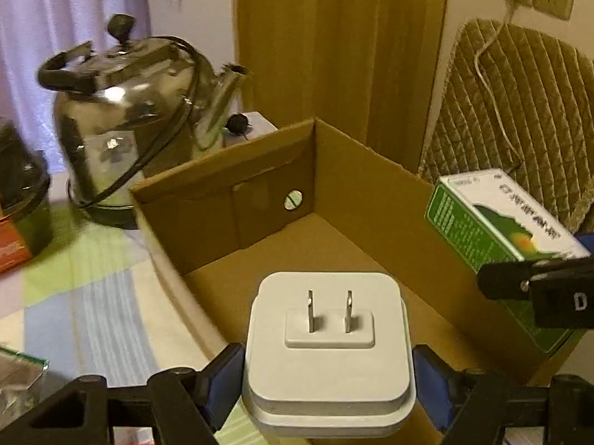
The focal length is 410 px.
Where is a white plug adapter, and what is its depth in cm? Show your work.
Pixel: (330, 369)
Edges: (245, 355), (411, 355)
Apparent size = 411 - 245 = 166 px
Real size ≈ 5.5 cm
Distance from the camera = focal length · real size / apparent size = 410 · 5.5 / 166 = 13.6 cm
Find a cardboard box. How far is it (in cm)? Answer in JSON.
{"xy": [219, 226], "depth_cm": 41.6}
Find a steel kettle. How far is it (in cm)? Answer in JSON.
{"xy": [138, 109], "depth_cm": 40.2}
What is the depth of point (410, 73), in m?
0.869
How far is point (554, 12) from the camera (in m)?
0.589
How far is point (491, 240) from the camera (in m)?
0.200
